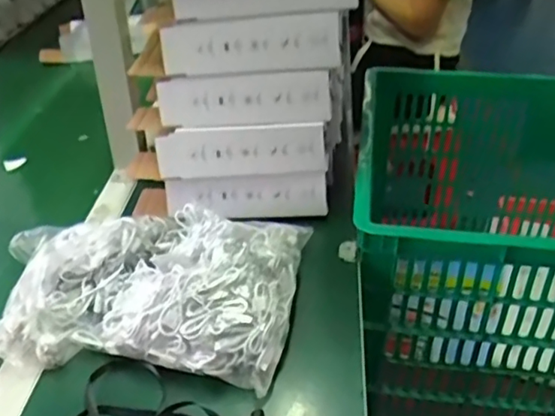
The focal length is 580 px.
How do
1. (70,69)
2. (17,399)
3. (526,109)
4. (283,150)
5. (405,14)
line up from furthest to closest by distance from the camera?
(405,14)
(70,69)
(526,109)
(283,150)
(17,399)

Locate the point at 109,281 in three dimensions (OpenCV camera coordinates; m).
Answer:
(-0.171, 0.074, 0.593)

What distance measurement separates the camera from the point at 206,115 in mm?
673

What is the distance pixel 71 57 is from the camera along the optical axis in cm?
115.8

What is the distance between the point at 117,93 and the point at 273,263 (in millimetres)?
350

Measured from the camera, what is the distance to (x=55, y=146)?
111.8cm

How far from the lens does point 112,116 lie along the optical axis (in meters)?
0.792

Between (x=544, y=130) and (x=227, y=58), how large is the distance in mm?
642

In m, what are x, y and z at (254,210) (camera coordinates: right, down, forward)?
(-0.028, 0.003, 0.727)

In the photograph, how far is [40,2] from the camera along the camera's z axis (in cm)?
141.5

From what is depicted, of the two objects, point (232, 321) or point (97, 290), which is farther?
point (97, 290)

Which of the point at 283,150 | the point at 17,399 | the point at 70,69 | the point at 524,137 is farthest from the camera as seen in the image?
the point at 70,69

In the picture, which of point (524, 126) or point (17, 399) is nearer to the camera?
point (17, 399)

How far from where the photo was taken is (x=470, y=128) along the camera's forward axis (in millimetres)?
1021

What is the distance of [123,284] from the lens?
0.593 metres

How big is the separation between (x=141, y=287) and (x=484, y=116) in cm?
66.0

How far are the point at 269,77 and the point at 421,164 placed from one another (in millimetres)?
623

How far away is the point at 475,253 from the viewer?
2.027 feet

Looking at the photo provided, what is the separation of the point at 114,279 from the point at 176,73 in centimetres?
24.0

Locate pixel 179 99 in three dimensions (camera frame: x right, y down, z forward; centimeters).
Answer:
(-11.2, -12.4, 67.0)

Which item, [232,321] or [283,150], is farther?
[283,150]

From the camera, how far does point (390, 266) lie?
655 mm

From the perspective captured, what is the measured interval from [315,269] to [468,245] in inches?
8.55
